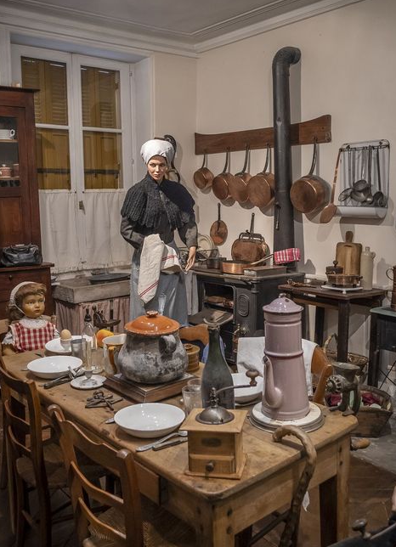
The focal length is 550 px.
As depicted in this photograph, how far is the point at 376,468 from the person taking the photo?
3139 mm

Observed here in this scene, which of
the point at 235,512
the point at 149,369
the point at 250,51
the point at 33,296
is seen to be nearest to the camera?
the point at 235,512

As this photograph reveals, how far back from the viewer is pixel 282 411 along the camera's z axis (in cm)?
175

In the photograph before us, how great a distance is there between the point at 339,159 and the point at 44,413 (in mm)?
3164

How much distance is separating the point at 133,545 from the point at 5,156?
354 centimetres

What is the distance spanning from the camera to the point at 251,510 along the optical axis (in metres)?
1.52

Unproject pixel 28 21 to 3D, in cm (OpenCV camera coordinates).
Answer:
(-143, -212, 458)

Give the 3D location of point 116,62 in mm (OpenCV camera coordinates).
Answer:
(-817, -2127, 5478)

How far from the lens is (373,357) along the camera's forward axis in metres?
3.84

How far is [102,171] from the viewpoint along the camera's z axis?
5508 mm

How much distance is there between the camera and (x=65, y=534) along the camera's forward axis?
2523 mm

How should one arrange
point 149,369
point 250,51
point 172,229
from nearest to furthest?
point 149,369 < point 172,229 < point 250,51

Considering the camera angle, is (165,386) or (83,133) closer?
(165,386)

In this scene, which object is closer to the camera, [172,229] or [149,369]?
[149,369]

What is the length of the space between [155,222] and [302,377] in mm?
2455

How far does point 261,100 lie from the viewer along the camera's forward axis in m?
5.06

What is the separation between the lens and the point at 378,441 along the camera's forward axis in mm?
3484

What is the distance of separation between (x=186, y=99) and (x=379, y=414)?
374 centimetres

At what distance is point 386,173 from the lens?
411cm

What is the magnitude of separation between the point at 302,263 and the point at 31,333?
8.44ft

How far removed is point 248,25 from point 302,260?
2.22m

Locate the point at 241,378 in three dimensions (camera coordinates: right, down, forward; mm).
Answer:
(174, 418, 2177)

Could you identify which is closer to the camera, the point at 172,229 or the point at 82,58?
the point at 172,229
